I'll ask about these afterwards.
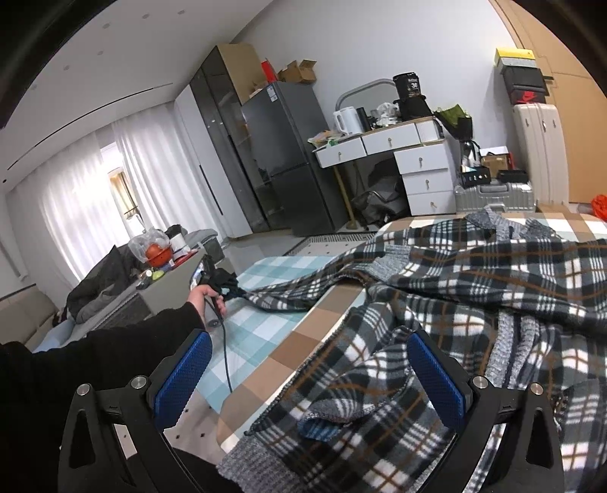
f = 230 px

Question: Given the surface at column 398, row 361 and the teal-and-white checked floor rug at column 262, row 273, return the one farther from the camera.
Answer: the teal-and-white checked floor rug at column 262, row 273

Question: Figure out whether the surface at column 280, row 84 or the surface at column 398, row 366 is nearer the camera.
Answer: the surface at column 398, row 366

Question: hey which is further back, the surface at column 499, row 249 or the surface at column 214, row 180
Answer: the surface at column 214, row 180

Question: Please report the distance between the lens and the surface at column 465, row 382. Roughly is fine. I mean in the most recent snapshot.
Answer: 66 mm

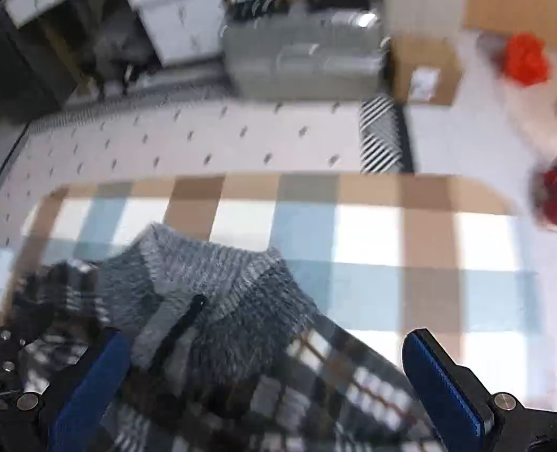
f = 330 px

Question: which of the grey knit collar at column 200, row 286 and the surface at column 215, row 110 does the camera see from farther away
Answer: the surface at column 215, row 110

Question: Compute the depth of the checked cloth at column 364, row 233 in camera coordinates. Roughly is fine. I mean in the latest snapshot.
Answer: 293 mm

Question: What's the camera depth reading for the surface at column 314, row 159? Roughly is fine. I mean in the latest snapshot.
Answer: 882 mm

